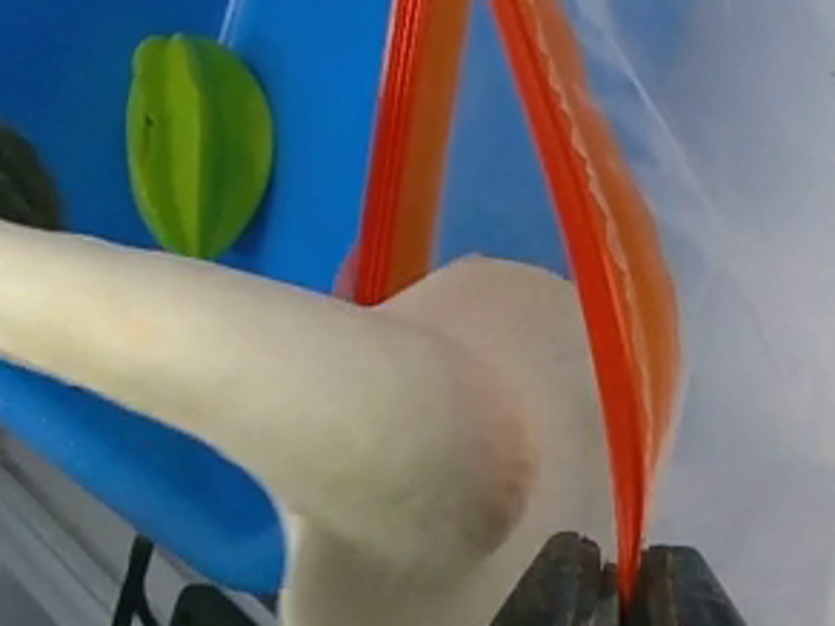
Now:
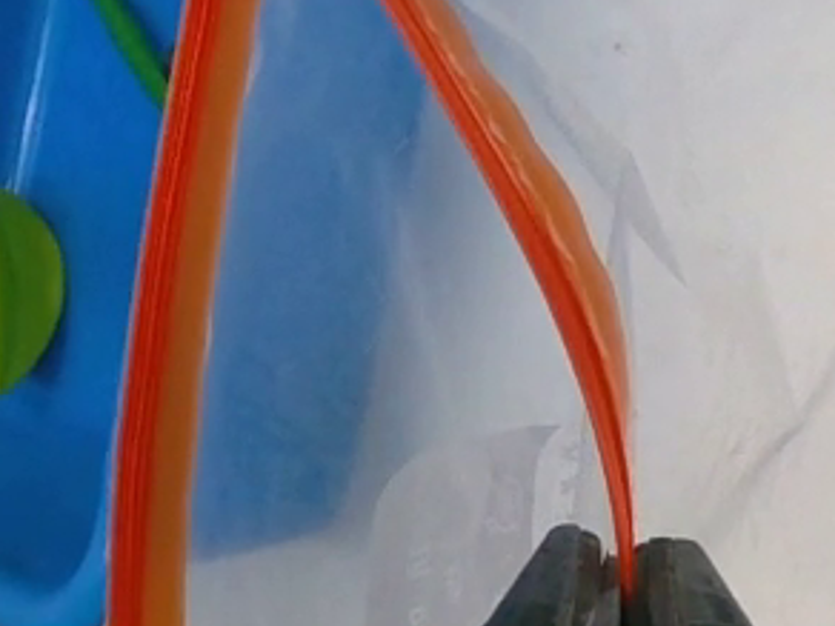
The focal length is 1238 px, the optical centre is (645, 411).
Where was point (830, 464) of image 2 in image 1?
out of view
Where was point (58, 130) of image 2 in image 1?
out of view
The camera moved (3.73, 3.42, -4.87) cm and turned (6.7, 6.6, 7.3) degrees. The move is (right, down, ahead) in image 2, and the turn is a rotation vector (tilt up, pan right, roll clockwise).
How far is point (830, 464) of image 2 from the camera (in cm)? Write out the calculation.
Same point in image 1: out of view, so can't triangulate
Depth by eye ≈ 37.8 cm
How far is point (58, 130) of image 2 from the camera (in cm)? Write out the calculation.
Same point in image 1: out of view, so can't triangulate
Depth by eye ≈ 57.4 cm
